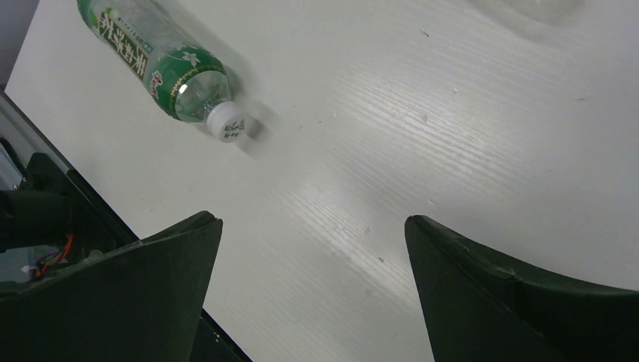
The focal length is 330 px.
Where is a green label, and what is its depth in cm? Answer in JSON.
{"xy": [129, 50], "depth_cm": 27.8}
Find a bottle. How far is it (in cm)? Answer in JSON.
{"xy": [180, 72], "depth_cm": 25.2}
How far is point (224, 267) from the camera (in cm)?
30.0
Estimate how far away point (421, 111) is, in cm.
23.6
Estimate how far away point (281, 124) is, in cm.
28.3
